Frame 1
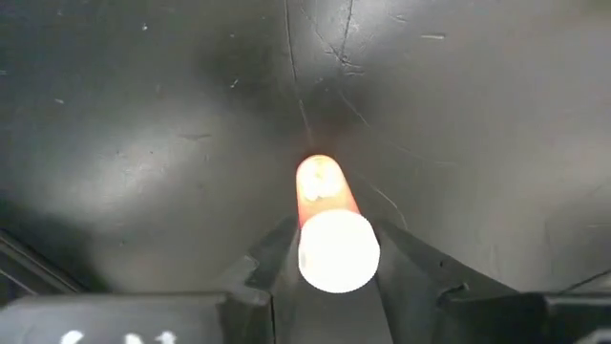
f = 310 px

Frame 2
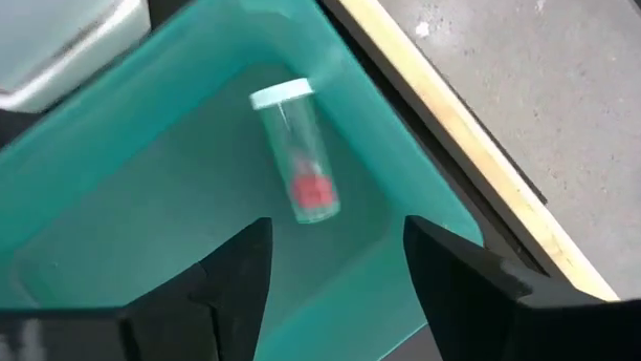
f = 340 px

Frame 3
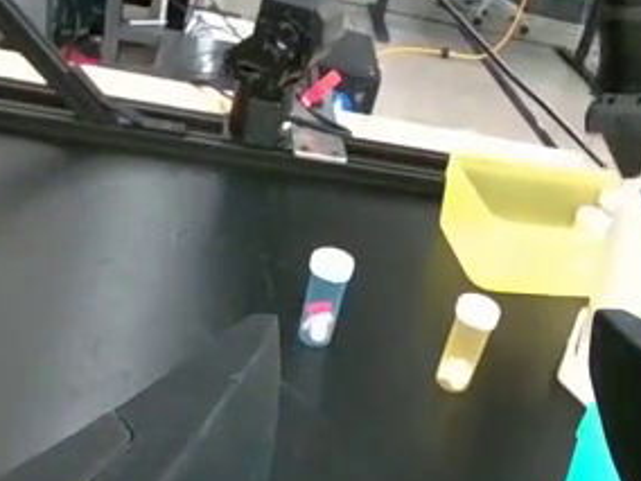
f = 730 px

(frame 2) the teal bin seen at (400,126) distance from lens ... 0.11 m
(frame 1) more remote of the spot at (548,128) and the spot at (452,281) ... the spot at (548,128)
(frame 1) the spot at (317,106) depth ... 0.16 m
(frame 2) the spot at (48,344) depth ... 0.04 m
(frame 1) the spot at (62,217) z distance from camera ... 0.17 m
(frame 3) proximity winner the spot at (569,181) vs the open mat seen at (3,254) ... the open mat seen at (3,254)
